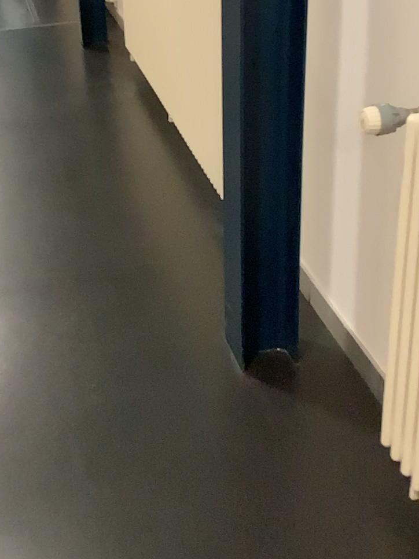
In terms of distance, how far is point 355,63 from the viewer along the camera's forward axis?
2.14 metres

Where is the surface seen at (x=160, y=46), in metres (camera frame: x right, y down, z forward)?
(-0.20, -0.97, 3.75)

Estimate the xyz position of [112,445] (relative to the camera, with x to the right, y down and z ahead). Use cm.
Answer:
(-23, 39, 218)

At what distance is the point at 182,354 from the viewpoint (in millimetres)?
2484

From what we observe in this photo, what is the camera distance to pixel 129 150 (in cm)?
373

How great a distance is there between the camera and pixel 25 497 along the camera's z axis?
2037 mm

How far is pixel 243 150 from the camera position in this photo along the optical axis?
7.20ft

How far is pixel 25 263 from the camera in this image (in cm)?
292

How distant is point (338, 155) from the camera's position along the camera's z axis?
231 cm

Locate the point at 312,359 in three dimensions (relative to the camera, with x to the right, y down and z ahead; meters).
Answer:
(0.27, 0.20, 2.45)

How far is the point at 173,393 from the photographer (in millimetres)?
2350

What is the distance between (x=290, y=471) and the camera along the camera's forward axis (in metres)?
2.10
